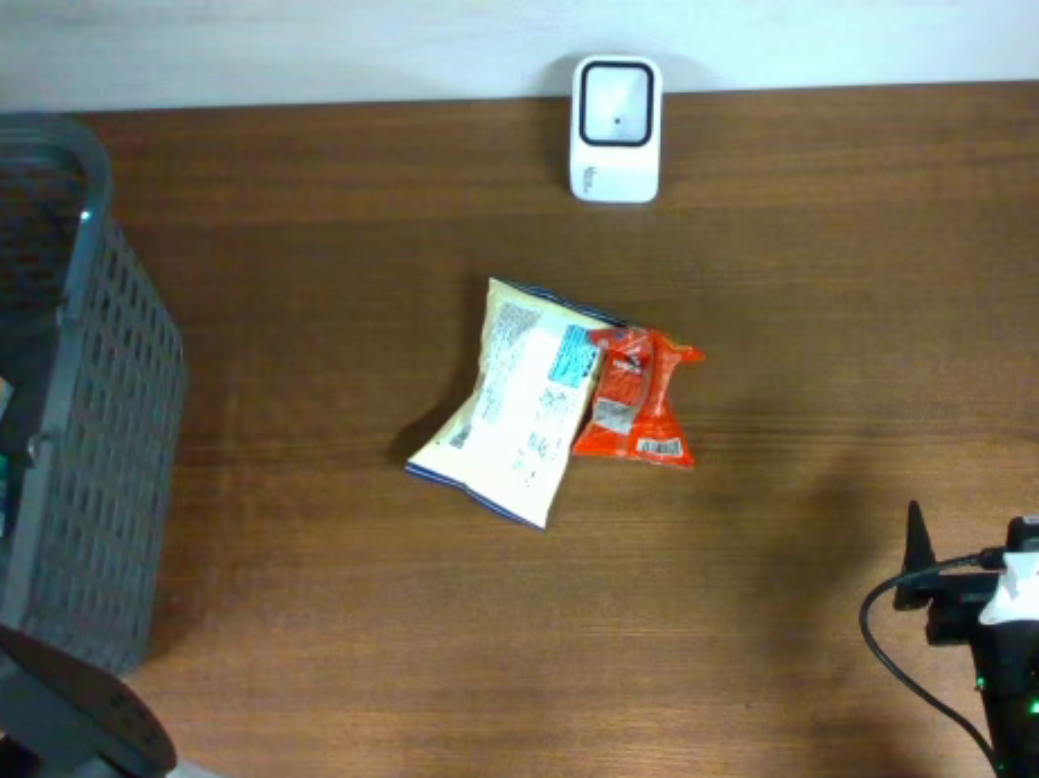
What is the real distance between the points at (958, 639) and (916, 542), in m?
0.08
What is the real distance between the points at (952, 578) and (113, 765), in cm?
52.2
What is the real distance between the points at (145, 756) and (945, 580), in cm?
50.5
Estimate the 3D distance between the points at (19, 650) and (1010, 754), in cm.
56.3
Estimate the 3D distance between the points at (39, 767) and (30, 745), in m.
0.03
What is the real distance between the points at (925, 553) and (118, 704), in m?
0.52
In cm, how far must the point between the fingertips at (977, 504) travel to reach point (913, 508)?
5.1
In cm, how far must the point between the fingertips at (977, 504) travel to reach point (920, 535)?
6.6
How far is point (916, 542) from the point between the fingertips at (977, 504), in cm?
7.4
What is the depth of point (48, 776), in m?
0.45
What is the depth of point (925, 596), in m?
0.73
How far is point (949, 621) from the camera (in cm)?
71.4
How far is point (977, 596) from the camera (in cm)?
70.0
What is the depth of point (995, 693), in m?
0.69
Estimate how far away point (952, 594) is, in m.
0.70
